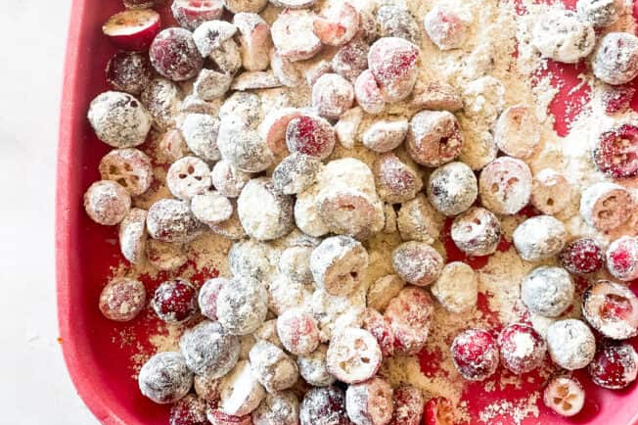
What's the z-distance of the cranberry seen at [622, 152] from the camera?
It's about 36.5 centimeters away.

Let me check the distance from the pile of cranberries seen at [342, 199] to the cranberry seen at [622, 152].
Roughly 9.0 centimeters in a straight line.

